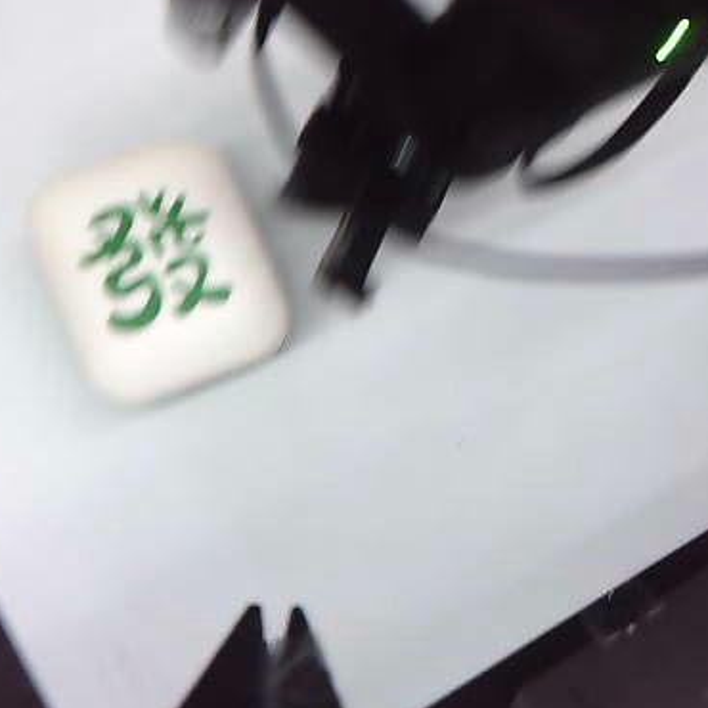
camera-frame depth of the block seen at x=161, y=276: 33.4 centimetres
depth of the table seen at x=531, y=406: 41.0 centimetres
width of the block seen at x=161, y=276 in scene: 8.4 centimetres
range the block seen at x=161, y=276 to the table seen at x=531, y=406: 18.5 centimetres
